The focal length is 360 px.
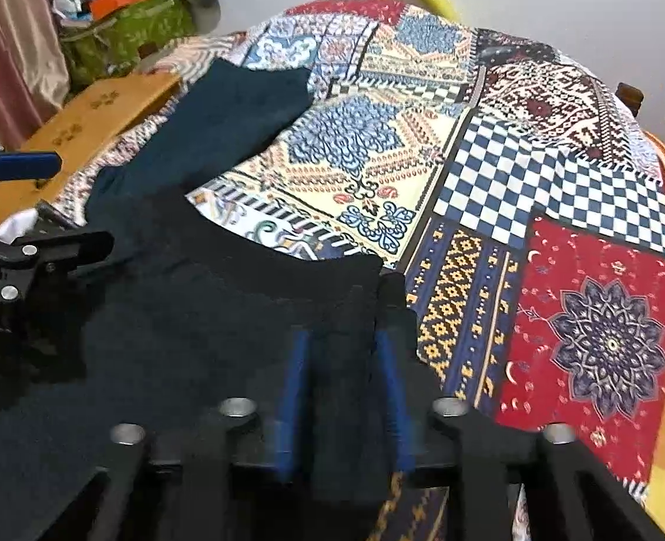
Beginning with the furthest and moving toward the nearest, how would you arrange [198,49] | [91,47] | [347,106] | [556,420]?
[91,47] → [198,49] → [347,106] → [556,420]

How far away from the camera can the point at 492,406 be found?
191mm

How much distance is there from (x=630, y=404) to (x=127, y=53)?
170.2 cm

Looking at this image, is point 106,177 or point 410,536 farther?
point 106,177

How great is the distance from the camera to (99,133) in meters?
0.554

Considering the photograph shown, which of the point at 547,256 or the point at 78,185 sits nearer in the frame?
the point at 547,256

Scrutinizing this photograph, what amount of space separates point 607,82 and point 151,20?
1897 millimetres

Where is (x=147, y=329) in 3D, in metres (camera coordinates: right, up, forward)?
(-0.093, -0.030, 0.164)

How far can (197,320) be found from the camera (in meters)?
0.167

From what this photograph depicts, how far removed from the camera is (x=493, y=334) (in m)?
0.225

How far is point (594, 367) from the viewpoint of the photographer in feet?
0.688

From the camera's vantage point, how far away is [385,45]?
1.646 feet

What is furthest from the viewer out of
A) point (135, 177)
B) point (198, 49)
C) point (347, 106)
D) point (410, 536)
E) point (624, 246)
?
point (198, 49)

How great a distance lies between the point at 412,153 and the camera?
1.014ft

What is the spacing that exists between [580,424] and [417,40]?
59.8 cm

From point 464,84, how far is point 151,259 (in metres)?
0.456

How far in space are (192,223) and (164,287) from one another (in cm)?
5.1

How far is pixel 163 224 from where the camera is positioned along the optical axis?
20.7 centimetres

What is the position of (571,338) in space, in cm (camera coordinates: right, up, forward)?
(17.8, -5.3, 22.6)

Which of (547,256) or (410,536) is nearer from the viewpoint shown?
(410,536)

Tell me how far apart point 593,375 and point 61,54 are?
2020mm

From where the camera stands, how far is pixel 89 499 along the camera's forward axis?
50 mm

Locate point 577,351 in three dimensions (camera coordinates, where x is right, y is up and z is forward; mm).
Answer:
(180, -62, 219)
